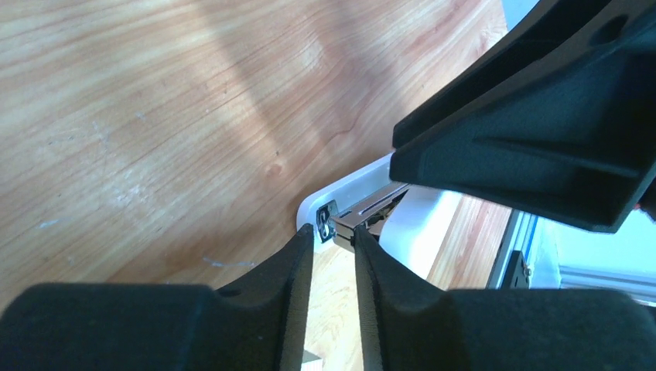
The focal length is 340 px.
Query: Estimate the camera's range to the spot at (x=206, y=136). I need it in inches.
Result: About 5.1 inches.
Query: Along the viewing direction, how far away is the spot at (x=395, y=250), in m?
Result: The camera is 0.131 meters from the spot at (x=395, y=250).
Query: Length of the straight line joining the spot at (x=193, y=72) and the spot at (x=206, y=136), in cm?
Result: I'd say 2.4 centimeters.
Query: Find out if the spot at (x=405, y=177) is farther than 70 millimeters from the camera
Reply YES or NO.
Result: YES
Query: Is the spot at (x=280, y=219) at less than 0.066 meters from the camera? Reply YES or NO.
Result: NO
